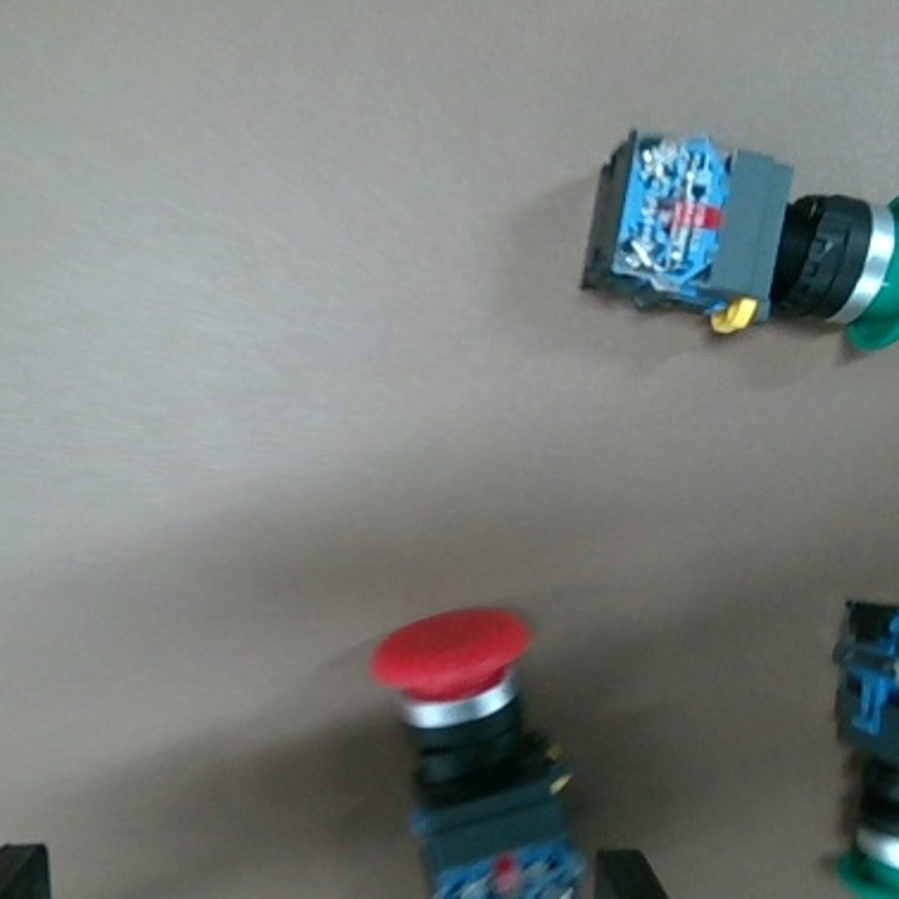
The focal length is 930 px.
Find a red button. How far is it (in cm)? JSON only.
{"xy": [453, 652], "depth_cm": 21.8}
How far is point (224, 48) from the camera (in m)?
0.222
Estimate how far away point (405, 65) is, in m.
0.227
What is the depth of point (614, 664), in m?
0.244
